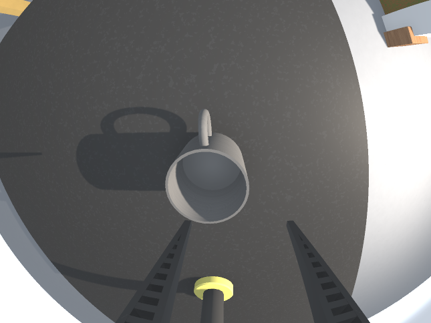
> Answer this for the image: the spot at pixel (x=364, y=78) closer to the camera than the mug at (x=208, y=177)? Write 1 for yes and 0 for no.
0
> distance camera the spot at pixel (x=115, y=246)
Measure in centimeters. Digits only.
37
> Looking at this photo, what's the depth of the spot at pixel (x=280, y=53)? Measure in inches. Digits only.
9
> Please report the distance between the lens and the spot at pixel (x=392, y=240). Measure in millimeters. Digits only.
1371
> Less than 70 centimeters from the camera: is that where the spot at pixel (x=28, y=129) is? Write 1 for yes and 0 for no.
1
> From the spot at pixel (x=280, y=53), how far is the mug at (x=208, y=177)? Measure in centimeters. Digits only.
21
